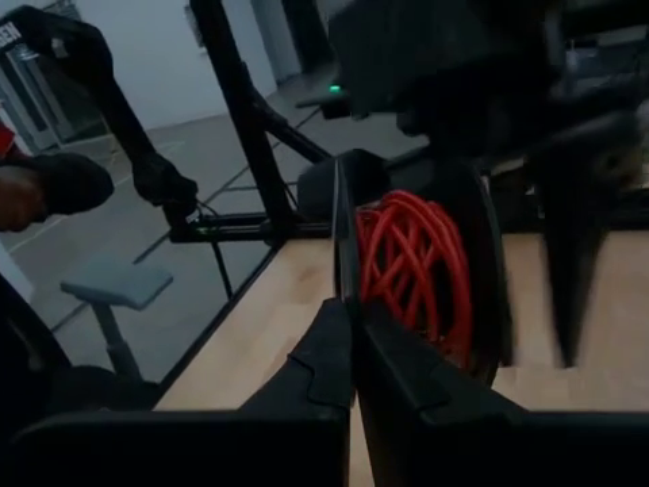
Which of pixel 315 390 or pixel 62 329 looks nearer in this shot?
pixel 315 390

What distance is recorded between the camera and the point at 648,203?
560 mm

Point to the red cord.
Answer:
[417,271]

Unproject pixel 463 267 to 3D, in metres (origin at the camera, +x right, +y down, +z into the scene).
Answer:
(0.039, 0.007, 0.125)

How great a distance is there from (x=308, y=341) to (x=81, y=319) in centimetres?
262.0

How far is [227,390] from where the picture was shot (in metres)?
0.492

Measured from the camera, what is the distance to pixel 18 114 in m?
4.807

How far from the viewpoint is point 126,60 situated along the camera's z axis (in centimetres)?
517.5

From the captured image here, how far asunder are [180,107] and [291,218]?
5241 mm

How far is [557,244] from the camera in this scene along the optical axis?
0.504 feet

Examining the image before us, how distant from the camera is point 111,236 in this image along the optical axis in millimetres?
3226

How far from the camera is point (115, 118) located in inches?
28.22

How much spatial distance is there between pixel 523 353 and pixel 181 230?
67.4 centimetres

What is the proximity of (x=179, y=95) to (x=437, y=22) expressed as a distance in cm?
578.1

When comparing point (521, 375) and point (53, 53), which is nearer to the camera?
point (521, 375)

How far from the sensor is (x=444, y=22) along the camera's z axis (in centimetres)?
12.6

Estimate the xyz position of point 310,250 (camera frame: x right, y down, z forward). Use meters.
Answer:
(-0.024, 0.012, 0.715)

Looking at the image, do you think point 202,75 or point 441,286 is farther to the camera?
point 202,75
